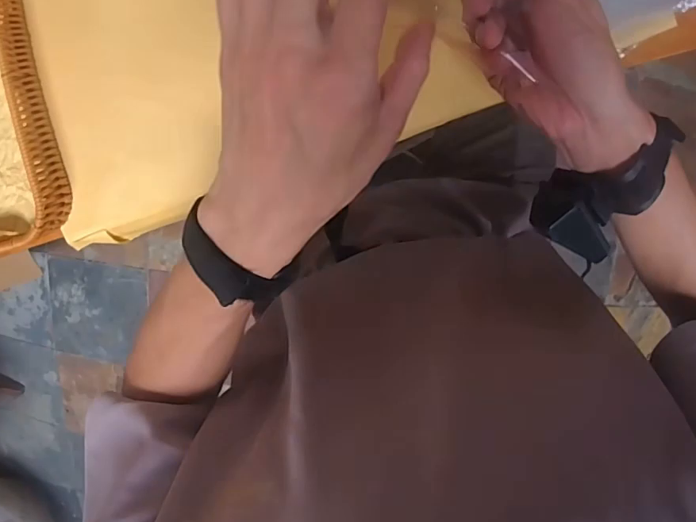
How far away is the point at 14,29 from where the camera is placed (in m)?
0.277

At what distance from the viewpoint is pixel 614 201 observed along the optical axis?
26.6 cm

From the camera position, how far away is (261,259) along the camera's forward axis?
0.793 ft

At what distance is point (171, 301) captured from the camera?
0.278 meters

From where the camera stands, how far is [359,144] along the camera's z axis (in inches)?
8.10

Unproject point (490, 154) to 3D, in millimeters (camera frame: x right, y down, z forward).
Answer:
(178, -123, 569)

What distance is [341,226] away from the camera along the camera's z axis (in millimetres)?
506

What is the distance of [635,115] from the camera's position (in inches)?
8.81

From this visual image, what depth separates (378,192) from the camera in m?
0.535

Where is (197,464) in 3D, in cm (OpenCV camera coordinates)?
(-8.5, 12.6, 27.0)

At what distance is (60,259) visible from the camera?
1.108 m

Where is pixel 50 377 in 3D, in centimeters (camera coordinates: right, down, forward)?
(-86.0, 37.4, 123.2)
